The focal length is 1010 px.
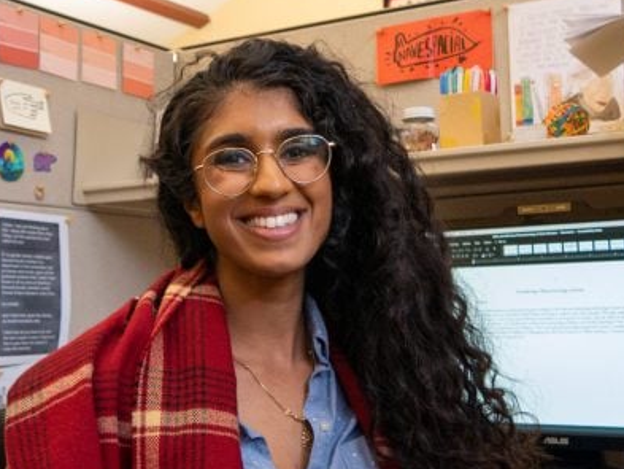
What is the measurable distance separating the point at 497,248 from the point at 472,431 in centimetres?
52

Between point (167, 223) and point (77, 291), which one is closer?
point (167, 223)

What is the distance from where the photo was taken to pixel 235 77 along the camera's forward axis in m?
1.19

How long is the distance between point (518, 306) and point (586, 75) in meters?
0.42

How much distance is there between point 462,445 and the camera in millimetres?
1186

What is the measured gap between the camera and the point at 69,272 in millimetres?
1850

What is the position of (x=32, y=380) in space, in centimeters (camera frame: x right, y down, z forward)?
(-29, 15, 104)

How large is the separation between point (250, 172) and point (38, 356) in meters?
0.81

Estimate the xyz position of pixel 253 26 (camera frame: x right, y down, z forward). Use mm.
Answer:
(-436, -1549, 7470)

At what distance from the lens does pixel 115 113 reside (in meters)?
2.00

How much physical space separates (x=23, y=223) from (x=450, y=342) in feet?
2.76

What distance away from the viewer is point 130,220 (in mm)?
2010

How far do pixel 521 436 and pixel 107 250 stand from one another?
3.00ft

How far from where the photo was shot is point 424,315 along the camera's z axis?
1259 mm

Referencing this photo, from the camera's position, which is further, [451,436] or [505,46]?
[505,46]

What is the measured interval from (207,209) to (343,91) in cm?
22

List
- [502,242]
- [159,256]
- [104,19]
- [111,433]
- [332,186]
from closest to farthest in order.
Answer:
[111,433] → [332,186] → [502,242] → [159,256] → [104,19]

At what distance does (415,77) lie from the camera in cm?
193

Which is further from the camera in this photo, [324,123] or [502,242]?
[502,242]

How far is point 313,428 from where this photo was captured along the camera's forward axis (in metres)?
1.16

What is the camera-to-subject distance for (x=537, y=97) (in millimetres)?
1797

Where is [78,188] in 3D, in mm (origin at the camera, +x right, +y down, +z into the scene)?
(-441, -86, 1881)

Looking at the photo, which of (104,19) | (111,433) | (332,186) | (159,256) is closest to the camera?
(111,433)
